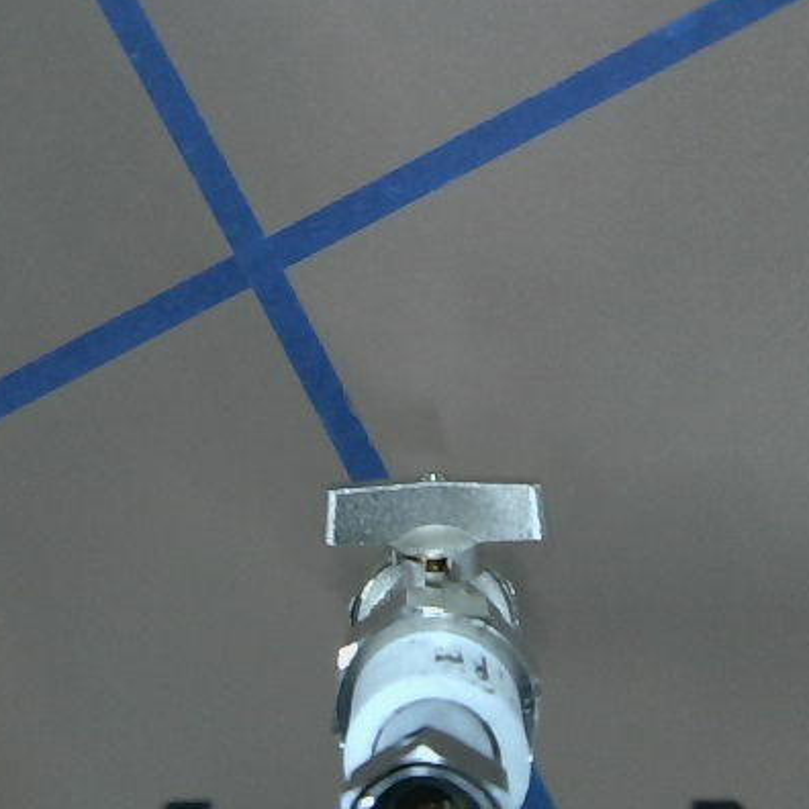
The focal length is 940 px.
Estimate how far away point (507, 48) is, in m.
0.248
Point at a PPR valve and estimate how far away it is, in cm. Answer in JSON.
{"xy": [436, 711], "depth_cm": 16.5}
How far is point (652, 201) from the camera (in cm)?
24.8
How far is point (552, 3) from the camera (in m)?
0.247
